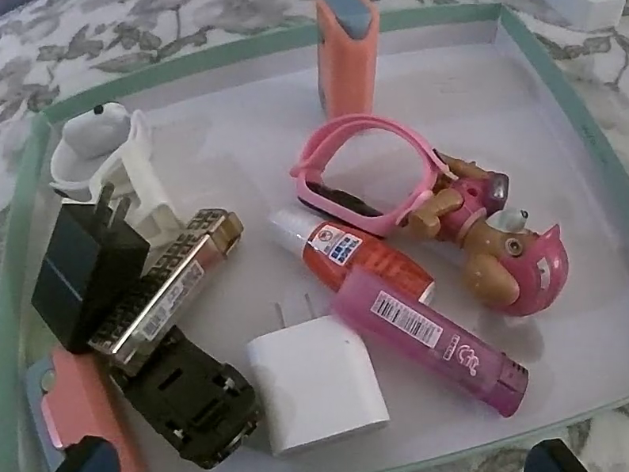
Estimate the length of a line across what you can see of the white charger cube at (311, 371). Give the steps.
True span ~ 4.3 cm
Edges: (298, 324), (332, 440)
Span in pixels = sqrt((332 - 298)**2 + (440 - 324)**2) = 121 px
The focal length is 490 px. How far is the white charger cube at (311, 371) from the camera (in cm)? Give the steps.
Depth = focal length * true span / span in pixels = 490 * 4.3 / 121 = 17.4 cm
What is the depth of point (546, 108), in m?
0.234
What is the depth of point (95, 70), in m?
0.304
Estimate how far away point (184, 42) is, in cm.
29.8
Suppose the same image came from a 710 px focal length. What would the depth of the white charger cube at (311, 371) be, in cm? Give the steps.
Depth = focal length * true span / span in pixels = 710 * 4.3 / 121 = 25.2 cm
